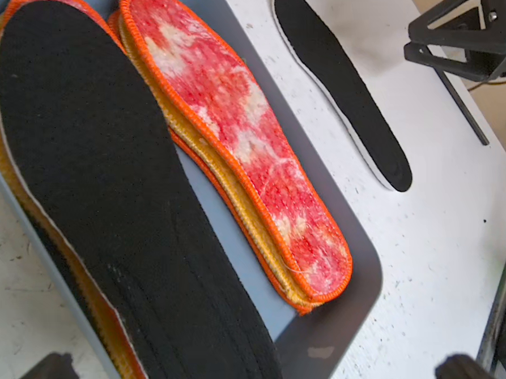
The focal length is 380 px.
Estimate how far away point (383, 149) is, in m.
0.406
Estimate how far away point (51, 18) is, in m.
0.197
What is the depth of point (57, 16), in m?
0.199
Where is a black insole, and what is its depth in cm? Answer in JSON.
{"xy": [85, 123], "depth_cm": 18.9}
